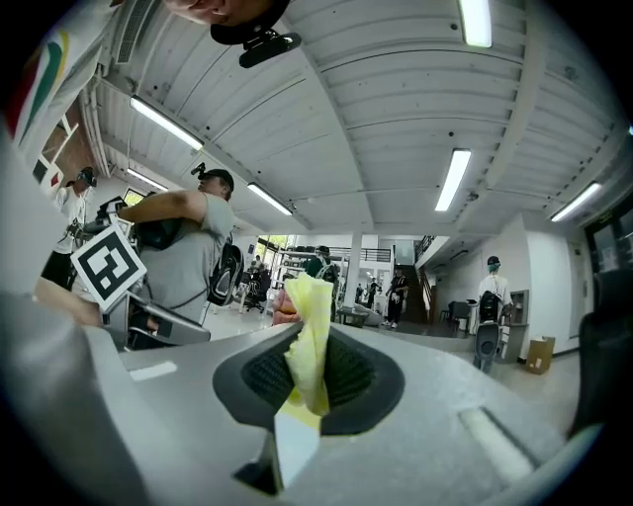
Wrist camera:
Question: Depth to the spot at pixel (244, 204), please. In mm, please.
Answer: The camera is 3722 mm from the spot at pixel (244, 204).

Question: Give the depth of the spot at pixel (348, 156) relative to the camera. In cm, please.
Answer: 170 cm from the camera.

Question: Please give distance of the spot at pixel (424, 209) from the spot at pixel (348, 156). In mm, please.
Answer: About 2038 mm apart.

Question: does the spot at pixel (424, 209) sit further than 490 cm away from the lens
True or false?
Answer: false

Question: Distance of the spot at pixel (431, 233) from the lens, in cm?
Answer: Estimated at 297 cm.

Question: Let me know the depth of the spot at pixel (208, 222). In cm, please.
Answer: Somewhere near 56 cm.

